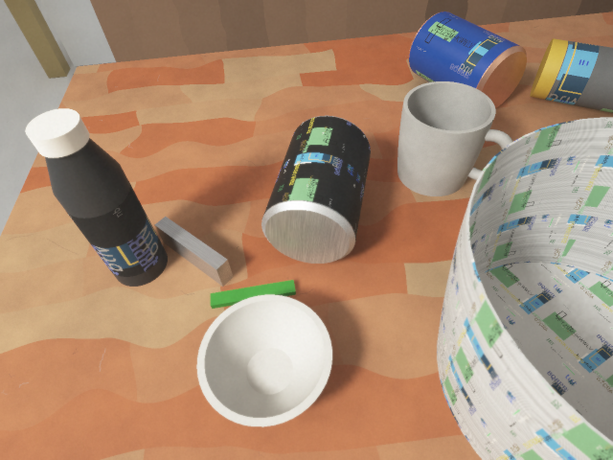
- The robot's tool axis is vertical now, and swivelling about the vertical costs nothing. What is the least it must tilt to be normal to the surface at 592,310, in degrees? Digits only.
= 0
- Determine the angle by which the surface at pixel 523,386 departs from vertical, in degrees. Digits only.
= 2
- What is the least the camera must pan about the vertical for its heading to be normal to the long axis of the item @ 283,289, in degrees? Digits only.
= 10
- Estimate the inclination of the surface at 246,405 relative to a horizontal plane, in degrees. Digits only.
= 51
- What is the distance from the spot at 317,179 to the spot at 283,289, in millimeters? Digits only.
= 91
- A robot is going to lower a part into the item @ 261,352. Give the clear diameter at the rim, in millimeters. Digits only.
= 77
